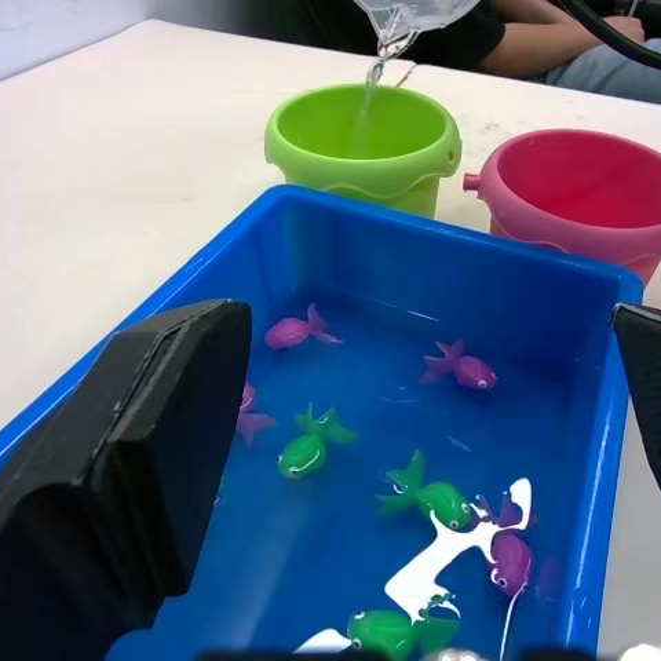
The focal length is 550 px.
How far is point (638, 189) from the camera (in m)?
0.34
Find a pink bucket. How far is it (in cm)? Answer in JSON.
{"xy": [590, 193], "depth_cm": 35.4}
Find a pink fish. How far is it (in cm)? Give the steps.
Position in the image: (473, 372)
Opposite edges: (424, 359), (489, 366)
Size in pixels = √((489 - 424)² + (366 - 359)²) = 65 px
Physical size ≈ 3.6 cm
Distance = focal length × physical size / size in pixels = 550 × 3.6 / 65 = 30.5 cm
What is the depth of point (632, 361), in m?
0.09
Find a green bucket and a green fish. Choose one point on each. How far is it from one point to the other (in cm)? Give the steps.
Green bucket: at (397, 172), depth ≈ 30.3 cm
Green fish: at (305, 455), depth ≈ 24.4 cm
Gap in the image plane ≈ 14.9 cm
Depth gap = 30.3 - 24.4 = 5.9 cm
Distance = √(gap in the image plane² + depth gap²) = √(14.9² + 5.9²) = 16.0 cm
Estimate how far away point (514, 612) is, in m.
0.21
